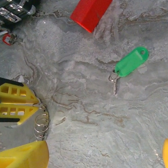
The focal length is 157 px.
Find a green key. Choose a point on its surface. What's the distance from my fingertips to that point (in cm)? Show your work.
Where the fingertips would meet: pixel (105, 147), depth: about 9.3 cm
Green key: pixel (130, 64), depth: about 20.1 cm
Ahead = object depth - fingertip depth = 20.1 - 9.3 = 10.8 cm
Right of the fingertips: about 3.3 cm
Down from the fingertips: about -6.6 cm
Total distance = sqrt(ahead^2 + right^2 + down^2) = sqrt(10.8^2 + 3.3^2 + (-6.6)^2) = 13.1 cm
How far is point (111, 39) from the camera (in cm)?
22.7
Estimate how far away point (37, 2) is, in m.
0.337
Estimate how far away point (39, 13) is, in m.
0.337
